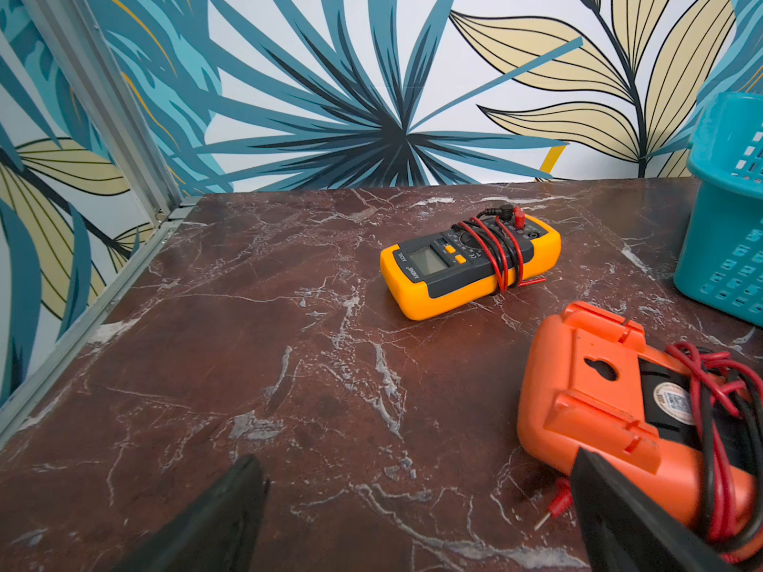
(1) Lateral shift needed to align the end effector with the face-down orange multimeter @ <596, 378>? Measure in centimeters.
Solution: About 8.4 centimeters to the right, I think.
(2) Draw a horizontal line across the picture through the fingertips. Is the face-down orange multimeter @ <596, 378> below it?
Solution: No.
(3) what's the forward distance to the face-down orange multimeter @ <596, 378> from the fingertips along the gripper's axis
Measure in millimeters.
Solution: I'd say 55 millimeters.
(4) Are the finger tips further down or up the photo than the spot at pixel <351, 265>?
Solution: The finger tips are further down in the photo.
